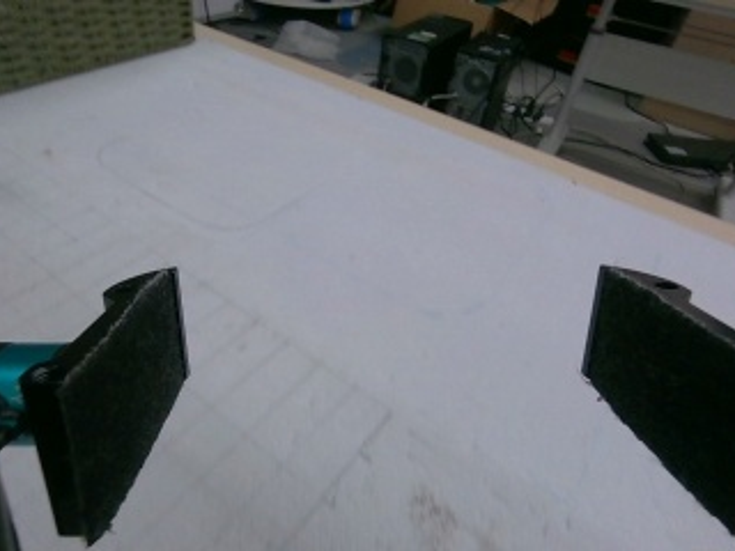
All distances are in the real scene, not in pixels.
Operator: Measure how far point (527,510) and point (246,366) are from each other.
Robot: About 5.0 in
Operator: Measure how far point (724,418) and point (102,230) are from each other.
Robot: About 11.4 in
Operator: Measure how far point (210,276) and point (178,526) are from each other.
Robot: About 5.0 in
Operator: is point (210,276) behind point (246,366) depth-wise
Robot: Yes
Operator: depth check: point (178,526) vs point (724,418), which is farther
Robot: Point (178,526)
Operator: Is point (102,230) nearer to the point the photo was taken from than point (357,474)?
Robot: No
